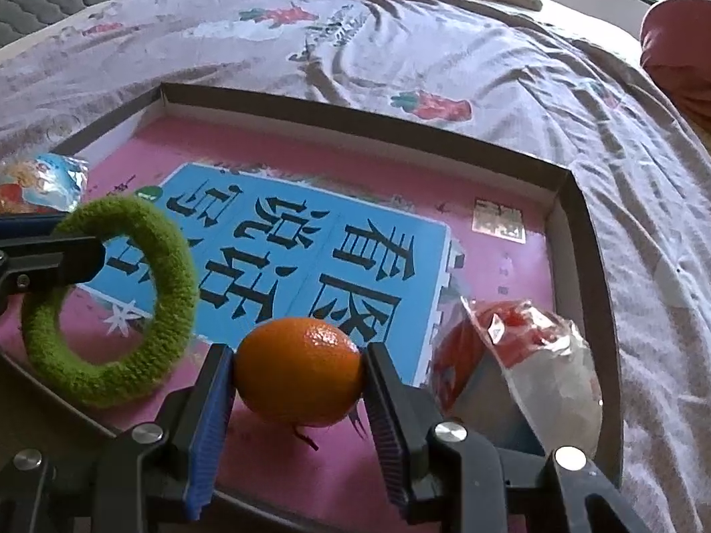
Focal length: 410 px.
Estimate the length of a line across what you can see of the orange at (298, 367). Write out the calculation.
Physical span ≈ 3.1 cm
Opposite edges: (298, 317), (298, 425)
Span in the image = 425 - 317 = 108 px
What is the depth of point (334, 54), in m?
0.40
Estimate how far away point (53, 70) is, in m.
0.40
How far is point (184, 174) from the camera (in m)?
0.25
